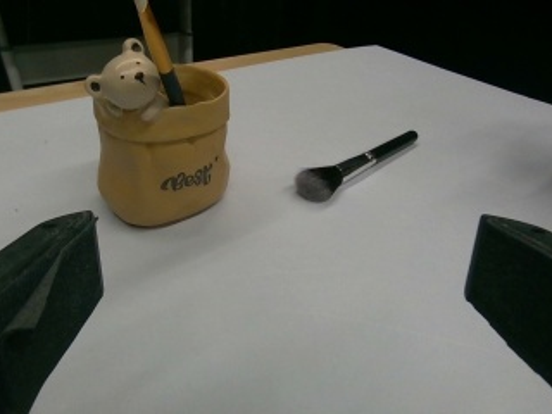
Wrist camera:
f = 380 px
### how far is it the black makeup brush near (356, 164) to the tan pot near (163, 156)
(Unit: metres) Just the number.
0.156

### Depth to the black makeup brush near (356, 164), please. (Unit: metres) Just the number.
0.296

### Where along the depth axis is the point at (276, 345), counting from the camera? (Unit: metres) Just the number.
0.178

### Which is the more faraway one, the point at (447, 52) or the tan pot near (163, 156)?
point at (447, 52)

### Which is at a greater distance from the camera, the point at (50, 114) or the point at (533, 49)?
point at (533, 49)

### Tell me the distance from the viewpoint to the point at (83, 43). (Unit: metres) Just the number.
1.455

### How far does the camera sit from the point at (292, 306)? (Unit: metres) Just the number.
0.197

